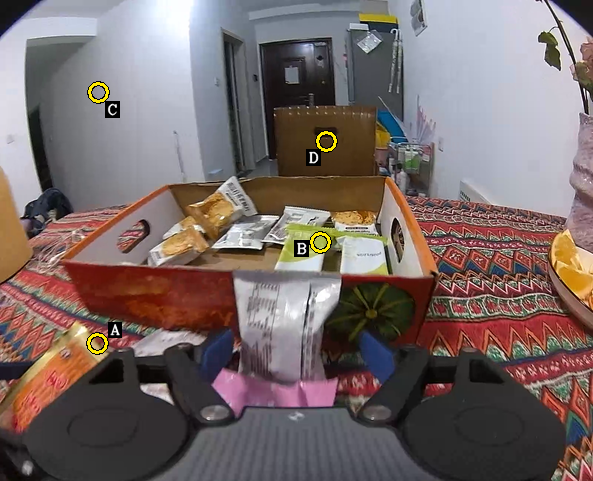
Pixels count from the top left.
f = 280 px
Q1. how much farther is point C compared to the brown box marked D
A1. 1.118 m

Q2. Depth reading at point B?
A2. 0.286 m

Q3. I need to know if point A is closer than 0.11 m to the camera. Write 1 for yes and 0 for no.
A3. 0

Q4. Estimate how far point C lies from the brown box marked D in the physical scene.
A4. 3.112 m

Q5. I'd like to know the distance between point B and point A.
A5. 0.247 m

